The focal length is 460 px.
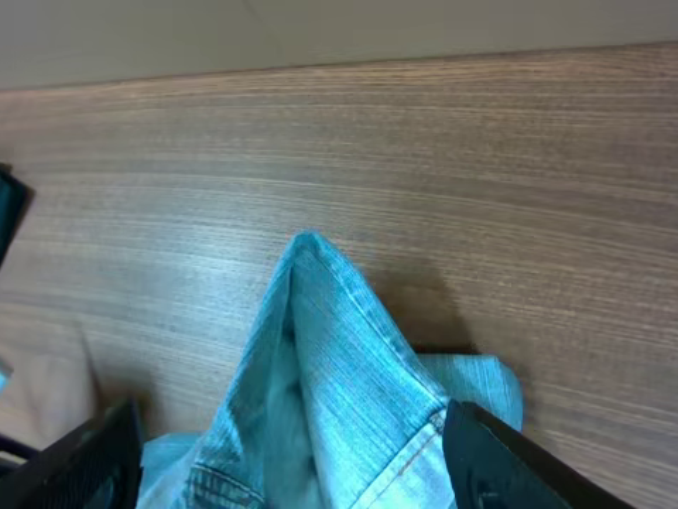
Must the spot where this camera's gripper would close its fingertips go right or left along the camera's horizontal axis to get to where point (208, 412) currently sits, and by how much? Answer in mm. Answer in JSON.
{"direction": "left", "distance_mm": 93}

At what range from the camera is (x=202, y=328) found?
35.9cm

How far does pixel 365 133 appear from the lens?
0.344 metres

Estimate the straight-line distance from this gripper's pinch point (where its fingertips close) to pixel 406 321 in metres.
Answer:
0.220

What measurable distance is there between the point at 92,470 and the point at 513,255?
0.889ft

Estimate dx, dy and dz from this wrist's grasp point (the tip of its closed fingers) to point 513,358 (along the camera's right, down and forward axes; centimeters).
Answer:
(11.2, 2.8, 18.9)

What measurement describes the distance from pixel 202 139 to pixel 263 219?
0.335ft

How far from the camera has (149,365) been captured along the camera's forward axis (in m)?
0.369

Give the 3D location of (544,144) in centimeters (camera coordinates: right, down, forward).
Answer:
(13.0, -7.0, 30.1)

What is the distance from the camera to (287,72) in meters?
0.377

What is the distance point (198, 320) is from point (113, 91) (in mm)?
262

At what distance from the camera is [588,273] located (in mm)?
279

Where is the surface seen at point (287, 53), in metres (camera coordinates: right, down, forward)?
(-0.041, -0.157, 0.354)

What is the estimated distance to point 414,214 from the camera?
32.0 centimetres

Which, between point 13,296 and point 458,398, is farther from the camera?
point 13,296

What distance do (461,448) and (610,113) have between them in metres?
0.275

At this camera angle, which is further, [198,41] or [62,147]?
[62,147]

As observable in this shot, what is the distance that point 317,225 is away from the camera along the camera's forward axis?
34.3 centimetres

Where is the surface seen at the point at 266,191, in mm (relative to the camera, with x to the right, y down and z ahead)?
(-59, -50, 363)

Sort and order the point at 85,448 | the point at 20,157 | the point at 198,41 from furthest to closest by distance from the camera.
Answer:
1. the point at 20,157
2. the point at 198,41
3. the point at 85,448

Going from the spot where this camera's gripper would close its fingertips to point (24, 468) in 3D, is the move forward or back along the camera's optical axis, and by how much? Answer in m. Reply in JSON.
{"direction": "back", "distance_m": 0.034}

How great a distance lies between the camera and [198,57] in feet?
1.249

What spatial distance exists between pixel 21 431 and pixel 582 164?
1.667ft

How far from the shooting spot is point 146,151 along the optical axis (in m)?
0.416

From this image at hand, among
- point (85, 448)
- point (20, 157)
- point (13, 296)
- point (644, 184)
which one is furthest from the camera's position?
point (20, 157)

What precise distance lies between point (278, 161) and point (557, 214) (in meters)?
0.202

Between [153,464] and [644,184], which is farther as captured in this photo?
[153,464]
